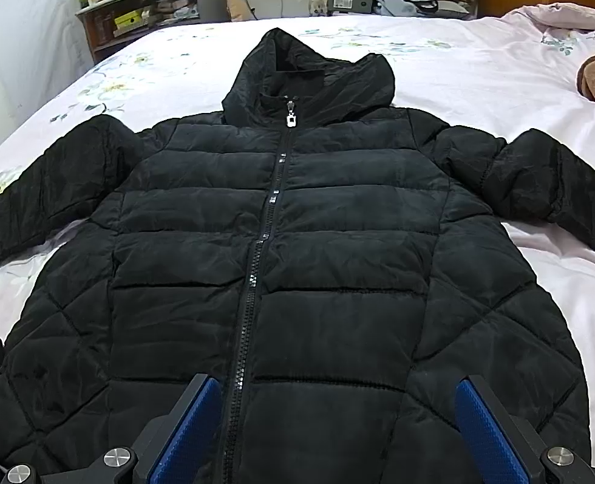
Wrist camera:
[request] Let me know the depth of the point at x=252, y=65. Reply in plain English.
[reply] The distance between the lens and the point at x=252, y=65 is 59.6 cm.
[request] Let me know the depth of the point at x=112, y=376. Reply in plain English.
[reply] The distance between the lens and the point at x=112, y=376 is 26.2 cm.
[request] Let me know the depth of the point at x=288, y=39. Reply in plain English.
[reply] The distance between the lens and the point at x=288, y=39 is 65.7 cm.
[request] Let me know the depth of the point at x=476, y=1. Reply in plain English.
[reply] The distance between the lens and the point at x=476, y=1 is 161.2 cm.
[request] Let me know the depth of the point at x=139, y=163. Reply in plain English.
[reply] The distance between the lens and the point at x=139, y=163 is 45.0 cm.
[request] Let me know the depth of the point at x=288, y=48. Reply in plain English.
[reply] The distance between the lens and the point at x=288, y=48 is 66.8 cm.
